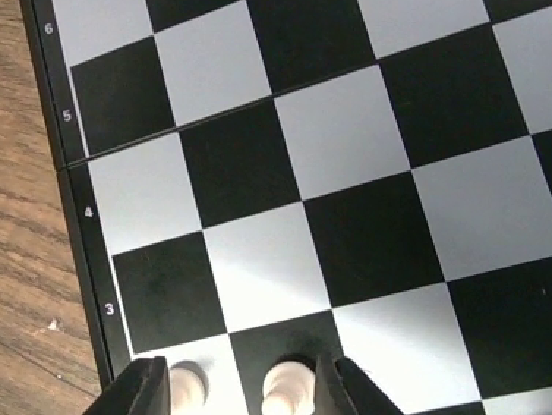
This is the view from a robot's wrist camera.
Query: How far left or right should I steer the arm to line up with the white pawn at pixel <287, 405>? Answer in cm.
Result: right: 1.3 centimetres
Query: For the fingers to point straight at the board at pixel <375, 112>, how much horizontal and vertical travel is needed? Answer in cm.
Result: right: 3.8 centimetres, up: 2.2 centimetres
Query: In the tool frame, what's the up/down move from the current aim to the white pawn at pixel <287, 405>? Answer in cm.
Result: down: 4.8 centimetres
